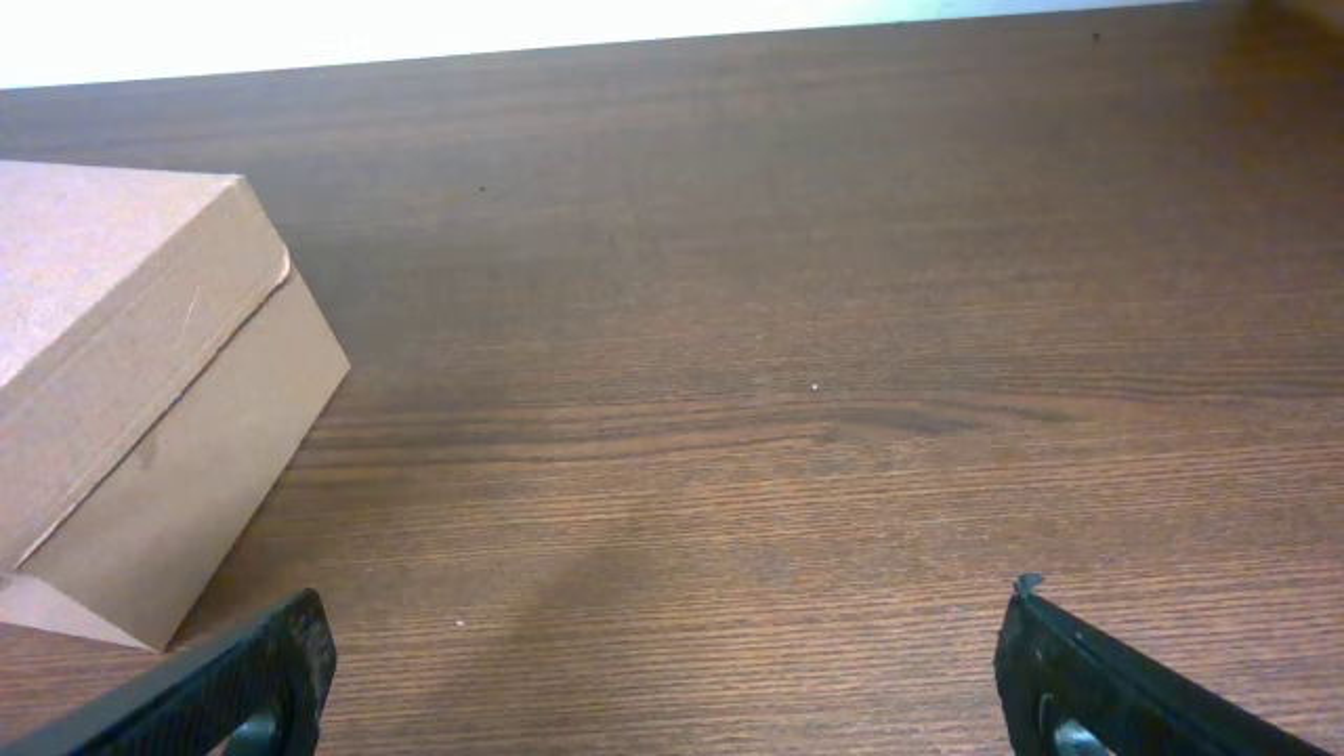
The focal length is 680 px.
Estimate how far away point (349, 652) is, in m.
0.222
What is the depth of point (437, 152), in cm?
44.4
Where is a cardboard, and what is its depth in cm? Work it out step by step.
Pixel: (194, 368)
Endpoints: (174, 175), (174, 631)
Apparent span = 631 - 175 = 456 px
Real span ~ 15.4 cm
Depth = focal length * real span / apparent span = 680 * 15.4 / 456 = 23.0 cm
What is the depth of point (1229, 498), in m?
0.248
